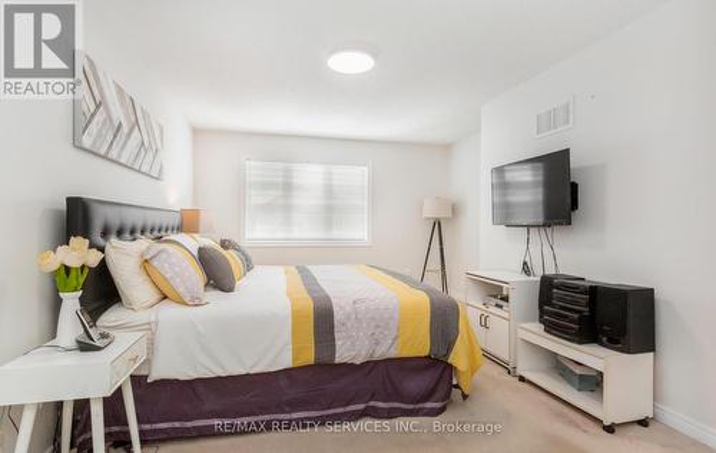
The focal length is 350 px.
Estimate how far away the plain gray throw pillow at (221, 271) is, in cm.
231.6
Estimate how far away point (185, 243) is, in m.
2.475
